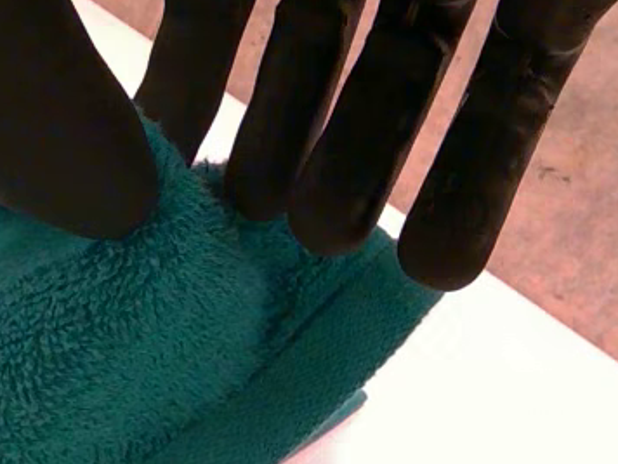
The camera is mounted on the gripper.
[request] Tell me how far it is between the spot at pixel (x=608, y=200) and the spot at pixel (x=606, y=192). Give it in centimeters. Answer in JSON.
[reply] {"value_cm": 0.8}
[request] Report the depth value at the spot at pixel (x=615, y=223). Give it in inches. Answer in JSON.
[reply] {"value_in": 25.3}
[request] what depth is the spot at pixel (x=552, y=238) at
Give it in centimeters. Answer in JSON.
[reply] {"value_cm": 66.2}
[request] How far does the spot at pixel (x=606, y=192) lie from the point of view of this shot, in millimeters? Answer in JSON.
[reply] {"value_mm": 639}
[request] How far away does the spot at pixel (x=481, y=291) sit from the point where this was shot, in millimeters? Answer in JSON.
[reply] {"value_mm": 598}
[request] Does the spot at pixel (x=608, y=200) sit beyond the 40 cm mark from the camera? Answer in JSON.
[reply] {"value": true}
